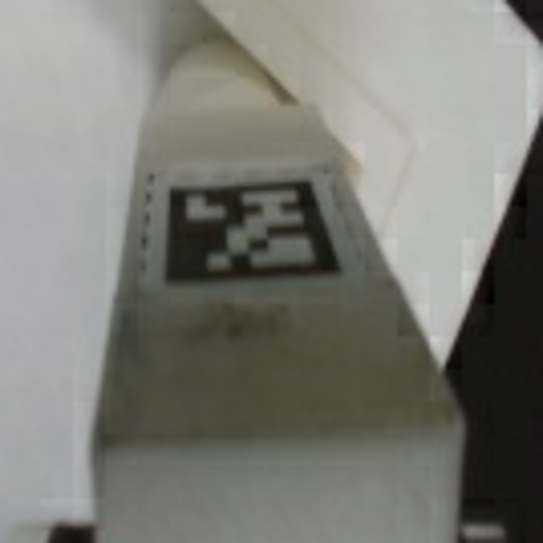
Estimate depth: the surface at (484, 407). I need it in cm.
17 centimeters
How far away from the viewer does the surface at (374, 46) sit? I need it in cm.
12 centimeters
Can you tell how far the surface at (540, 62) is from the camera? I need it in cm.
12 centimeters
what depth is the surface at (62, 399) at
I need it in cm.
15 centimeters
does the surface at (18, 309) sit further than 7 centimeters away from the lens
yes
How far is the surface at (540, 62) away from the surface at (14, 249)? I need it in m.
0.11 meters
